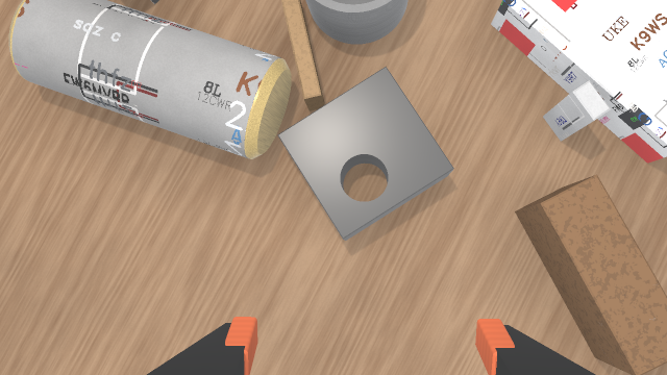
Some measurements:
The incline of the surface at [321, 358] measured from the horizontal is 0°.
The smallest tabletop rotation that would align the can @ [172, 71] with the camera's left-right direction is 20°.
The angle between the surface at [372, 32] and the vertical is 3°.
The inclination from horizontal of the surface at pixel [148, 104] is 48°.
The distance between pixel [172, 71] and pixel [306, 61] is 6.7 cm.
